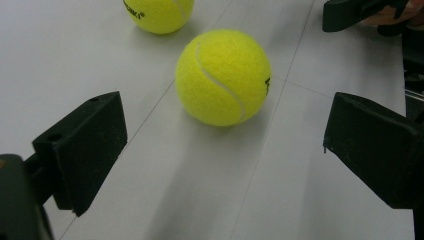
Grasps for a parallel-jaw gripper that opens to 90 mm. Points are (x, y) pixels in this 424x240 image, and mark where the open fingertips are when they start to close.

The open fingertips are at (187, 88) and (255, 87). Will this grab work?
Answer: No

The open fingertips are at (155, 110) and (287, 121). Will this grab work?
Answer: No

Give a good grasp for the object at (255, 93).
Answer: [[158, 80], [282, 86]]

